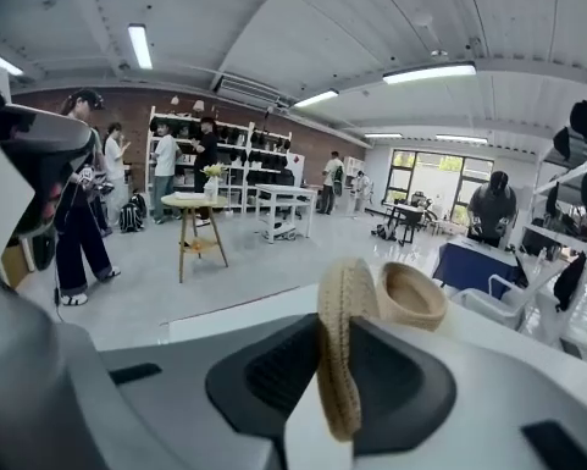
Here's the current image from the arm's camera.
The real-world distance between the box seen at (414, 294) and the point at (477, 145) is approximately 526 centimetres.
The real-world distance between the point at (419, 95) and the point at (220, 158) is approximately 401 centimetres.
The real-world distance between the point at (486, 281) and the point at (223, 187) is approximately 446 centimetres.
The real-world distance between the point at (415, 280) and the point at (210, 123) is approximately 356 centimetres.
